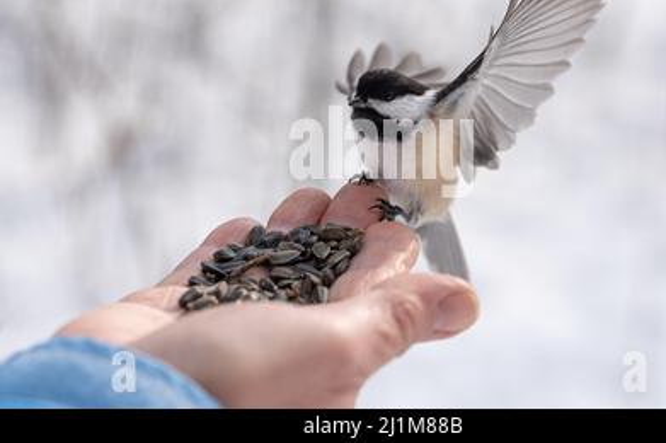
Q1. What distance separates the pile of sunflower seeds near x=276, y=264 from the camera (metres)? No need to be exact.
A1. approximately 0.37 m

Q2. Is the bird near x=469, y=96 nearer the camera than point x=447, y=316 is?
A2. nope

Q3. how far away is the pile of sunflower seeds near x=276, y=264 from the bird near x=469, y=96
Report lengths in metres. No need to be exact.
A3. approximately 0.07 m

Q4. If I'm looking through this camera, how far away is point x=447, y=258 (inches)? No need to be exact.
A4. approximately 17 in

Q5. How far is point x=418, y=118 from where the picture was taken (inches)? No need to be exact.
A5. approximately 15 in

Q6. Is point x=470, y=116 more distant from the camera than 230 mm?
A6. yep

